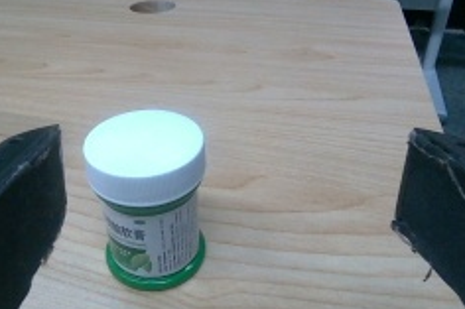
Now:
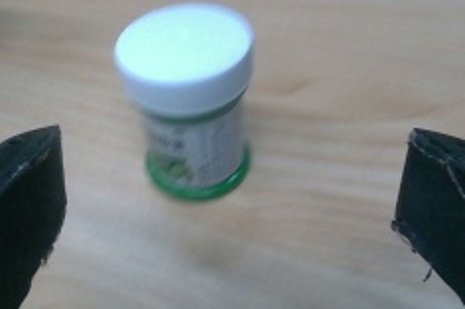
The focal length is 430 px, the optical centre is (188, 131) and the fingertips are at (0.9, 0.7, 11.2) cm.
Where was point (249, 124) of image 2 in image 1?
[202, 218]
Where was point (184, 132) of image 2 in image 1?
[143, 223]
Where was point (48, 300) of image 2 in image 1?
out of view
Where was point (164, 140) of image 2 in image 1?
[124, 232]
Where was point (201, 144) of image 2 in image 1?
[160, 235]
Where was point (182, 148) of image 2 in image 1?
[141, 239]
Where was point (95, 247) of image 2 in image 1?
out of view
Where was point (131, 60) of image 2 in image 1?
[96, 156]
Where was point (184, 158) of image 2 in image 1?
[143, 248]
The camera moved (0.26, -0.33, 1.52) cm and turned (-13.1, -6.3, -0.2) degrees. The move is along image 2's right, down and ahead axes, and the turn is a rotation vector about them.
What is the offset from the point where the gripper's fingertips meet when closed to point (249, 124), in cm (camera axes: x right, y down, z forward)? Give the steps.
In image 1: (202, 218)
Lens distortion: small
Without the rotation = (202, 218) rotated by (13.1, 6.3, 0.2) degrees = (249, 119)
Shift in y = 119 − 124 = -5 px, too small to triangulate
Estimated depth ≈ 17.6 cm
Right of the camera = (x − centre x) × depth / focal length = (249 − 188) × 17.6 / 430 = 2.5 cm
Down from the camera = (y − centre y) × depth / focal length = (124 − 131) × 17.6 / 430 = -0.3 cm
From the fingertips = (right, down, depth) − fingertips = (2.5, -0.3, 17.6) − (0.9, 0.7, 11.2) = (1.6, -1.0, 6.4) cm
If I closed now, would that point be between the fingertips? no
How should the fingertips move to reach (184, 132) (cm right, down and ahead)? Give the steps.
In image 1: (143, 223)
Lens distortion: small
Without the rotation = (143, 223) rotated by (13.1, 6.3, 0.2) degrees = (191, 123)
Shift in y = 123 − 132 = -9 px, too small to triangulate
Estimated depth ≈ 12.7 cm
Right of the camera = (x − centre x) × depth / focal length = (184 − 188) × 12.7 / 430 = -0.1 cm
Down from the camera = (y − centre y) × depth / focal length = (132 − 131) × 12.7 / 430 = 0.0 cm
From the fingertips = (right, down, depth) − fingertips = (-0.1, 0.0, 12.7) − (0.9, 0.7, 11.2) = (-1.0, -0.7, 1.5) cm
If I closed now, would that point be between the fingertips? no
